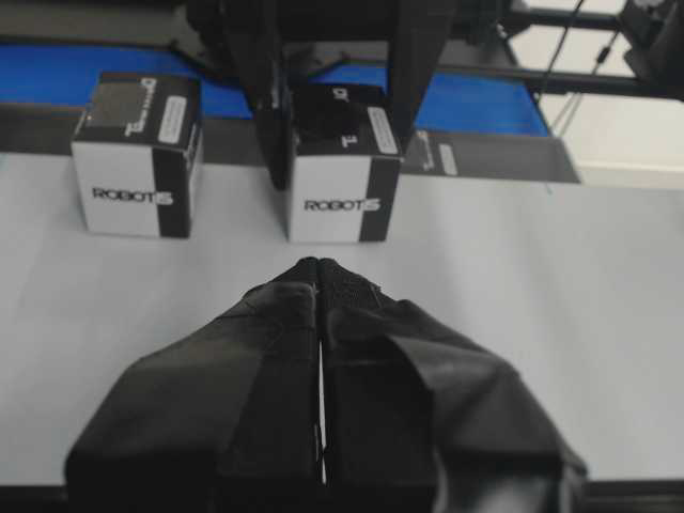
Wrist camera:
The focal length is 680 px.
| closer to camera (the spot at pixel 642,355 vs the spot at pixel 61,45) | The spot at pixel 642,355. |
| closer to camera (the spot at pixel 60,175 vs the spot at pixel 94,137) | The spot at pixel 94,137. |
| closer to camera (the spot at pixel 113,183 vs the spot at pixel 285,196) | The spot at pixel 113,183. |
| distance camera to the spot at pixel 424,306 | 32.0 cm. |
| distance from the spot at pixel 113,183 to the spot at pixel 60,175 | 6.8 cm. |
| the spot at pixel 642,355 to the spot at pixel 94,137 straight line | 26.4 cm. |
